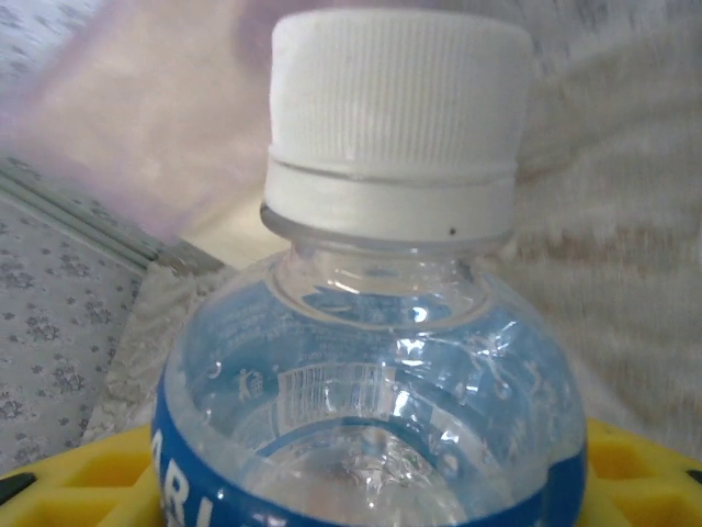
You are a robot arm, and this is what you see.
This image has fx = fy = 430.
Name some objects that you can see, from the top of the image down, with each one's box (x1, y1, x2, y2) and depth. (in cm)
- pink translucent sheet: [0, 0, 446, 240]; 17.6 cm
- beige fabric: [490, 19, 702, 458]; 31.8 cm

